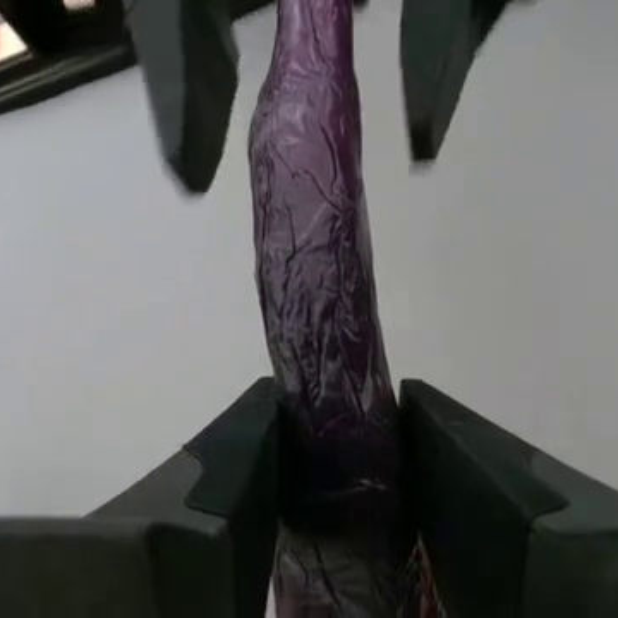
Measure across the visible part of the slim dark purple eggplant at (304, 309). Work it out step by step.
Real span: about 1.8 cm
Edges: (263, 312), (377, 305)
Span in pixels = sqrt((377 - 263)^2 + (312 - 305)^2) = 114 px
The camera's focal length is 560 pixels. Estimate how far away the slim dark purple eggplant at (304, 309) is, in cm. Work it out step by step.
Depth = focal length * real span / span in pixels = 560 * 1.8 / 114 = 8.8 cm
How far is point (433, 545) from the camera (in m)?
0.087
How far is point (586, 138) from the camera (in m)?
0.356
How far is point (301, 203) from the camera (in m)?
0.088
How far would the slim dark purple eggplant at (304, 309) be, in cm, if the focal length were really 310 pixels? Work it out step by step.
Depth = focal length * real span / span in pixels = 310 * 1.8 / 114 = 4.9 cm
